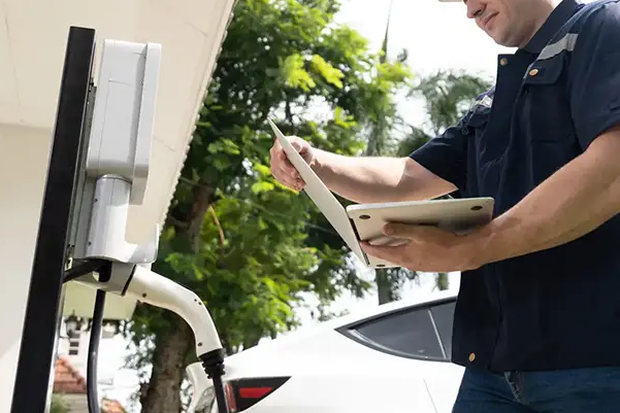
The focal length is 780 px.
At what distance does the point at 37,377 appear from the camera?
81 cm

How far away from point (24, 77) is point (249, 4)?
227 inches

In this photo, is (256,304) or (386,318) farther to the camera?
(256,304)

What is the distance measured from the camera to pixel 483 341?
153 centimetres

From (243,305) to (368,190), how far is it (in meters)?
7.02

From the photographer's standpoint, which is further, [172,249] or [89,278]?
[172,249]

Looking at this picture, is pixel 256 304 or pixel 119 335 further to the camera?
pixel 119 335

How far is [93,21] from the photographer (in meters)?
3.61

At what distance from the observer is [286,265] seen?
982cm

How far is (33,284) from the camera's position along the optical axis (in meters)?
0.84

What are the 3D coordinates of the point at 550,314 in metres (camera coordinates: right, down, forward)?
(0.42, 0.19, 1.38)

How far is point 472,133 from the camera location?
1911mm

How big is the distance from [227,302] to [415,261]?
770 cm

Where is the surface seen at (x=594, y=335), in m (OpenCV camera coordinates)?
(0.47, 0.21, 1.30)

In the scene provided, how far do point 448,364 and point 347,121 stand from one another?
7.22m

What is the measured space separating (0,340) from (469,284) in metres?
3.54

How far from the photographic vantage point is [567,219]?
4.23ft

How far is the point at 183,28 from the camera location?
365 cm

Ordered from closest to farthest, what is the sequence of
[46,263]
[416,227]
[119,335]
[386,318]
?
1. [46,263]
2. [416,227]
3. [386,318]
4. [119,335]

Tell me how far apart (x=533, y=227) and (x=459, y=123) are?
71 centimetres

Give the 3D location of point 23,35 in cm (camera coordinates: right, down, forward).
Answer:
(-138, -83, 377)

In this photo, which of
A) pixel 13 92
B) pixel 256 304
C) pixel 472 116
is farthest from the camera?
pixel 256 304

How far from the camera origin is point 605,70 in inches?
53.3
